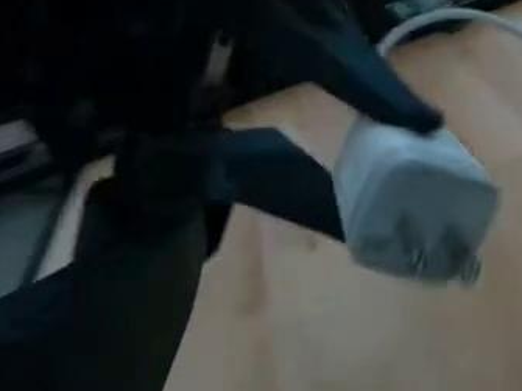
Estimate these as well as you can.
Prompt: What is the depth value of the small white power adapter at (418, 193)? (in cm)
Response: The small white power adapter at (418, 193) sits about 11.2 centimeters away.

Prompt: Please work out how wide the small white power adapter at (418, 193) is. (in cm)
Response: 3.7 centimeters

